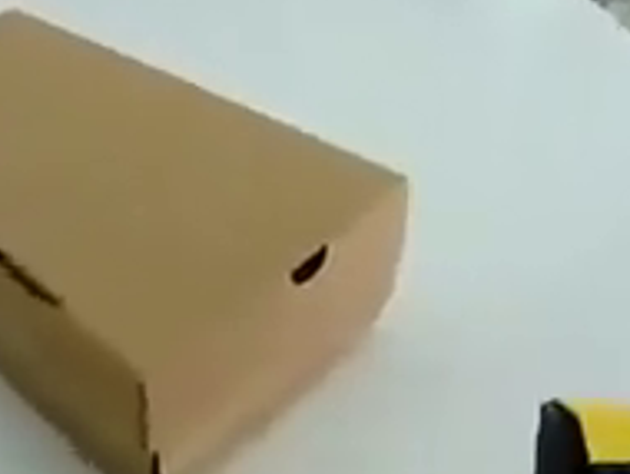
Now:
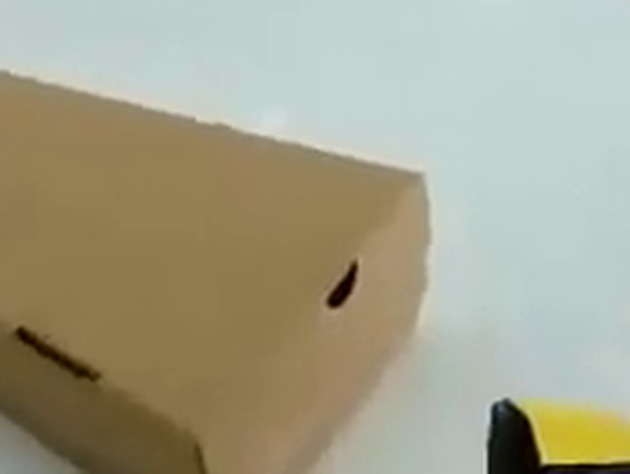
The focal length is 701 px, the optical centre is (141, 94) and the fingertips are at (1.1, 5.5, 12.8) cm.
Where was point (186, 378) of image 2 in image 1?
[143, 323]
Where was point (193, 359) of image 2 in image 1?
[154, 302]
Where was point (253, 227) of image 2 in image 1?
[235, 194]
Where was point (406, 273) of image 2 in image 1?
[376, 264]
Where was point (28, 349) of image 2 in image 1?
out of view
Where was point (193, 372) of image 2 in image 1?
[152, 319]
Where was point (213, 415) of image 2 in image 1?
[163, 364]
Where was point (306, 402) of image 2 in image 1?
[259, 366]
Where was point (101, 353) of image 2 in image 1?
[66, 283]
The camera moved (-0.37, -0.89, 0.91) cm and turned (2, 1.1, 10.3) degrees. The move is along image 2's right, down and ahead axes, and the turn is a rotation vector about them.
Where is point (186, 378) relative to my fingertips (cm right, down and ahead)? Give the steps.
Same point in image 1: (143, 323)
Lens distortion: too large to triangulate
Depth by eye ≈ 19.7 cm
Right of the camera ≈ 1.3 cm
Down from the camera ≈ 8.5 cm
Offset = (right, down, depth) − fingertips = (1.3, 8.5, 19.7) − (1.1, 5.5, 12.8) = (0.2, 3.0, 6.9) cm
Between the fingers? no
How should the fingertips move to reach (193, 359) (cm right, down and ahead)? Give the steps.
Same point in image 1: (154, 302)
Lens distortion: too large to triangulate
Depth by eye ≈ 20.4 cm
Right of the camera ≈ 1.6 cm
Down from the camera ≈ 8.2 cm
Offset = (right, down, depth) − fingertips = (1.6, 8.2, 20.4) − (1.1, 5.5, 12.8) = (0.5, 2.7, 7.6) cm
Between the fingers? no
